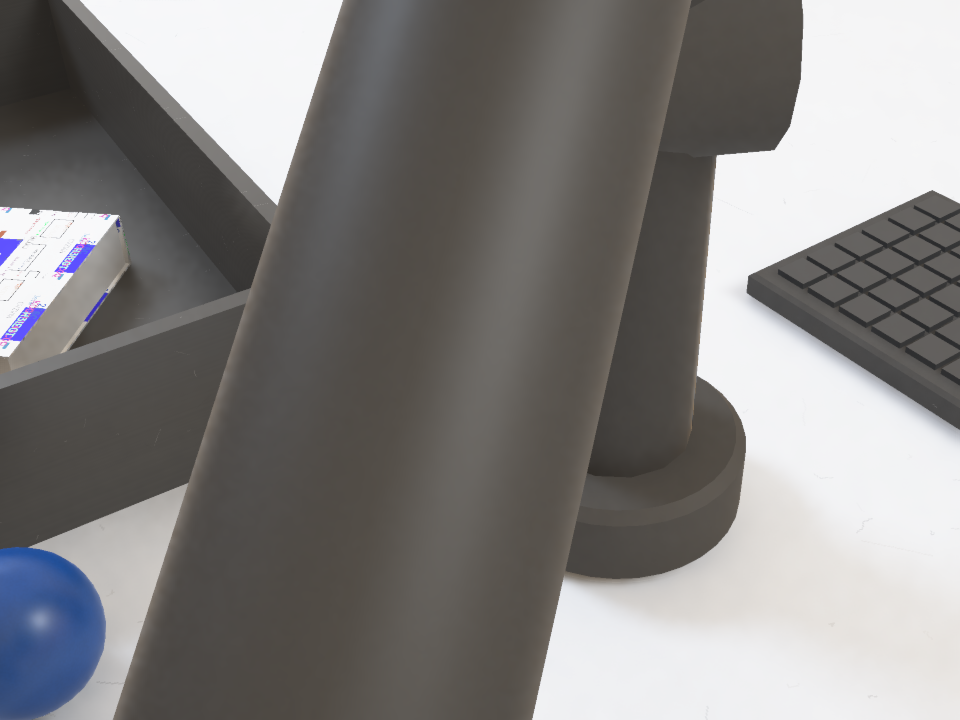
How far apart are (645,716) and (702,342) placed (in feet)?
0.69

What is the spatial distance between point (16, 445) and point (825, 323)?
0.34 meters

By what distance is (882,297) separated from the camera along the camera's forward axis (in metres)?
0.57

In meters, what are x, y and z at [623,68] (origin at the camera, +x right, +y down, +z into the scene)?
(0.022, -0.045, 0.193)

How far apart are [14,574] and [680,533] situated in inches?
8.90

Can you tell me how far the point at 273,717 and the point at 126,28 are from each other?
0.82m

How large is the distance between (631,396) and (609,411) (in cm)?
1.0

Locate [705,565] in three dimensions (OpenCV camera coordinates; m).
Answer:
(0.084, 0.077, 0.466)

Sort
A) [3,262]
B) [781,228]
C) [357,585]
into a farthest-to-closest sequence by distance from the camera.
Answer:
1. [781,228]
2. [3,262]
3. [357,585]

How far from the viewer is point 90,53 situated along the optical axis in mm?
717

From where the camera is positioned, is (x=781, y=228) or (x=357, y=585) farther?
(x=781, y=228)

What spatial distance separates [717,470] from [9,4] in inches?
21.41

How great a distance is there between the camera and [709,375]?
55.5cm

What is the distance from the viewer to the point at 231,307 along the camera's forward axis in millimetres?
479

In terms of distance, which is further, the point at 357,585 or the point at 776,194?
the point at 776,194

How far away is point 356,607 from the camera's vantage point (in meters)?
0.16

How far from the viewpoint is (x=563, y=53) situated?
0.612 ft

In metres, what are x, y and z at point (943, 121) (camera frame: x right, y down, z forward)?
(0.272, -0.140, 0.735)

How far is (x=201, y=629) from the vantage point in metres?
0.16

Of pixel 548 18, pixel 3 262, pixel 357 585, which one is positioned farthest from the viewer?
pixel 3 262

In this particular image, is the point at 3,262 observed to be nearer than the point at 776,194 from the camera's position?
Yes

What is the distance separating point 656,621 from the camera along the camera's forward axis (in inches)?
17.56

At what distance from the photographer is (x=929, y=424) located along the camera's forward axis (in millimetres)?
524
